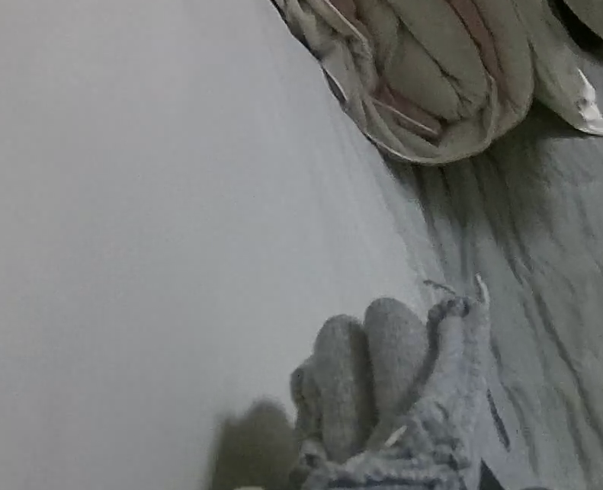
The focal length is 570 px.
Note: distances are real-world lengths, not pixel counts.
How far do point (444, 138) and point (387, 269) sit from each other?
338 mm

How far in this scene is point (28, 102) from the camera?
0.15 metres

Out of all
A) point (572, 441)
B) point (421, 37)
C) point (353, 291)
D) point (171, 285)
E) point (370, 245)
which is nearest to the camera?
point (171, 285)

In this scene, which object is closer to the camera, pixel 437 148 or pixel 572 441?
pixel 572 441

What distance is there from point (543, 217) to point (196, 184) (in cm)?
57.8

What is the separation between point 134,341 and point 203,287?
0.04m

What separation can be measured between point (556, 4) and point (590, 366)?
0.43 m

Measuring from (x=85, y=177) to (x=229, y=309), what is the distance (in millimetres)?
68

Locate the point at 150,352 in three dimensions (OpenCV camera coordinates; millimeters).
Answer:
(-40, 27, 145)

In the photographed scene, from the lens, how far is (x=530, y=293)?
2.011ft

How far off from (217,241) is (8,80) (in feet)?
0.32

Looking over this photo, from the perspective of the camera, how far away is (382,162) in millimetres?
627

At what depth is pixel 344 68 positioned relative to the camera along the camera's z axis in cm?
61.1

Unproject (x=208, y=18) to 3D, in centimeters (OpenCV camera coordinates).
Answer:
(-6.1, -14.2, 33.5)

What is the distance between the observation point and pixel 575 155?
2.408 feet

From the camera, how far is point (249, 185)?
0.26m

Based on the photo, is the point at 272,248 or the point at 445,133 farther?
the point at 445,133

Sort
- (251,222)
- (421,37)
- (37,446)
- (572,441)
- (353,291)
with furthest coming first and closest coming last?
(421,37), (572,441), (353,291), (251,222), (37,446)

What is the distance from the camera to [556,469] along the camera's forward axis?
1.545 feet

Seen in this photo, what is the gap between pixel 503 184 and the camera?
739 mm

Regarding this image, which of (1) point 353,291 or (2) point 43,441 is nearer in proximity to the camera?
(2) point 43,441

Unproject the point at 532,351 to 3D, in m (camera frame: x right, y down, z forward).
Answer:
(0.245, 0.111, 0.563)

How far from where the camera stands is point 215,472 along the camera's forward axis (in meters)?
0.14
